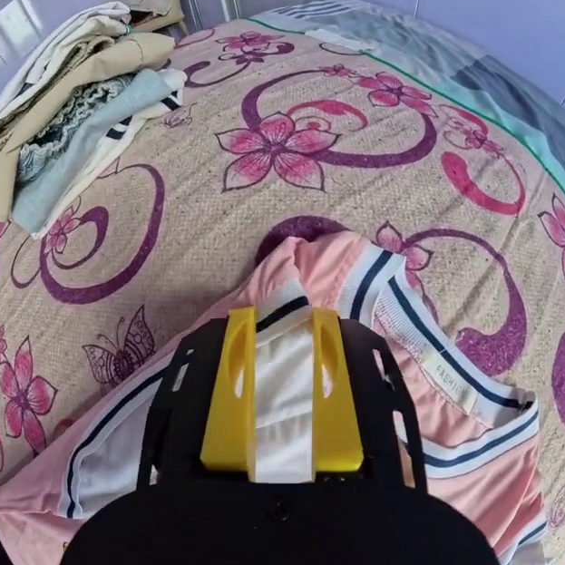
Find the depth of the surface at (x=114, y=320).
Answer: Around 210 millimeters.
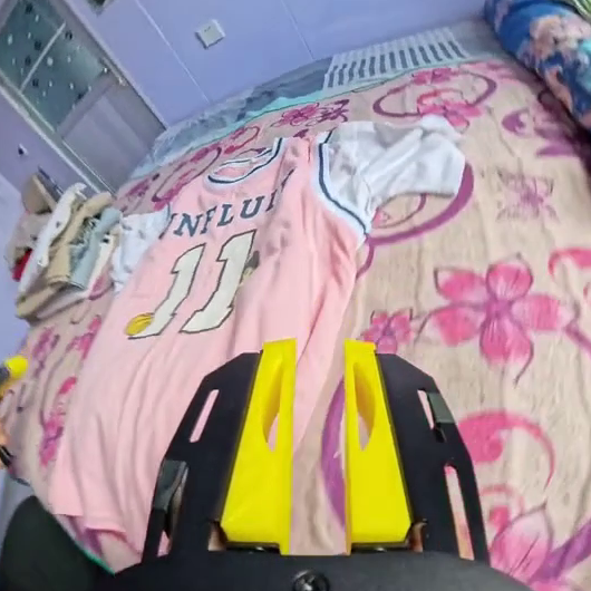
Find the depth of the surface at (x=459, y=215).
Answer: Around 320 millimeters.
